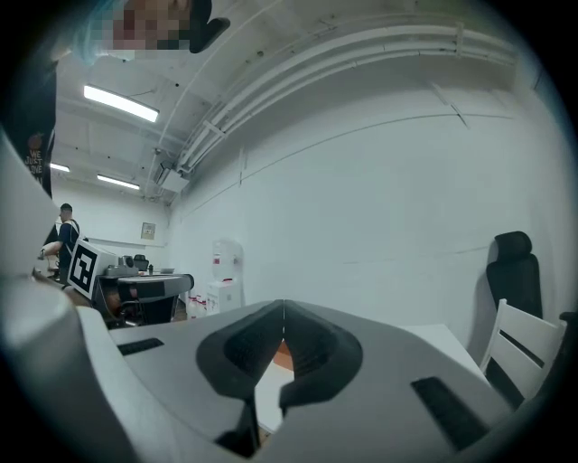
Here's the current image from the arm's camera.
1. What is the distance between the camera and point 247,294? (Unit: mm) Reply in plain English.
The range from the camera to point 247,294 is 1314 millimeters.
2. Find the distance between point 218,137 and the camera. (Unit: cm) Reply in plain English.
The distance from the camera to point 218,137 is 153.0 centimeters.
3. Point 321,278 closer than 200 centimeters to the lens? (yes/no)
Yes
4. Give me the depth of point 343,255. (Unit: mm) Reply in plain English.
In camera coordinates, point 343,255 has a depth of 892 millimeters.
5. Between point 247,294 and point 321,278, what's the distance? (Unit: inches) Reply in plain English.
Point 247,294 and point 321,278 are 32.2 inches apart.
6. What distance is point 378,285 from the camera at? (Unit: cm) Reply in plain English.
Seen from the camera, point 378,285 lies at a depth of 74.0 centimeters.
